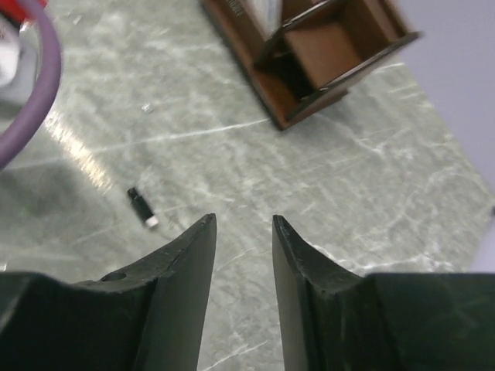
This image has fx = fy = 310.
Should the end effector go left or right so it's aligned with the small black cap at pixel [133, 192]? The side of the gripper that the small black cap at pixel [133, 192] is on is the left.
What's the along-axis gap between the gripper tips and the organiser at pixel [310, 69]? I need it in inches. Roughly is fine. The fingertips would draw level with the organiser at pixel [310, 69] after a forward move of 8 inches.
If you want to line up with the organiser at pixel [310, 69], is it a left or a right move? The organiser at pixel [310, 69] is positioned to the gripper's right.
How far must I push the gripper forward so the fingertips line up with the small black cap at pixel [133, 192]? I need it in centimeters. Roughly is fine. The forward distance from the fingertips along the gripper's axis to the small black cap at pixel [133, 192] is 10 centimeters.
